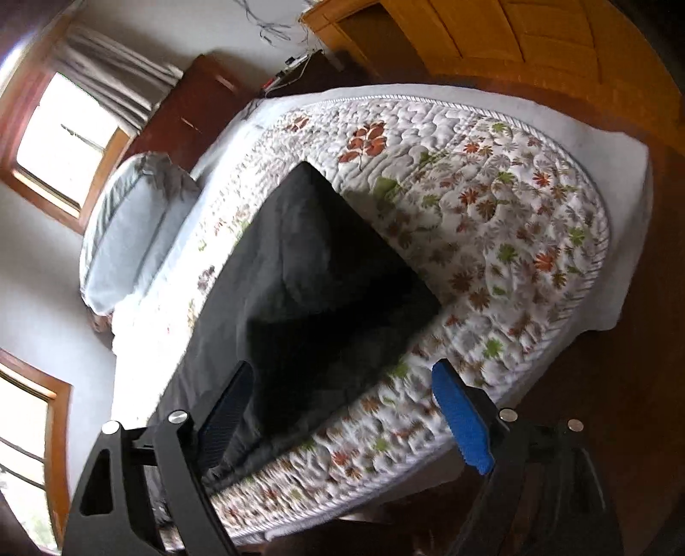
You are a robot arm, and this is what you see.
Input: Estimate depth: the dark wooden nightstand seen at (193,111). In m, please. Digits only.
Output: 1.370
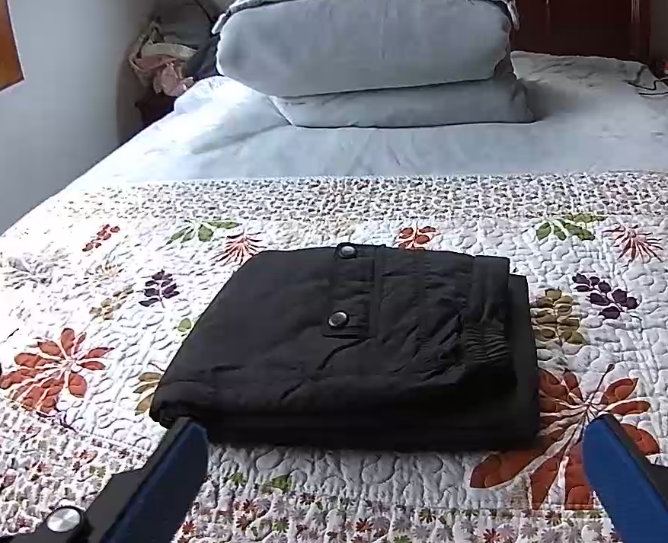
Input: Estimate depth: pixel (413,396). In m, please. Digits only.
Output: 0.363
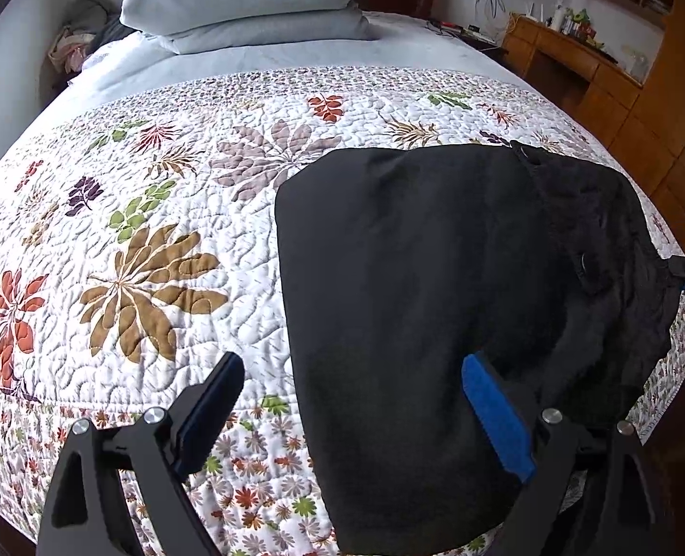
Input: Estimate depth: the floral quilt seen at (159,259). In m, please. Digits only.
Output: 0.255
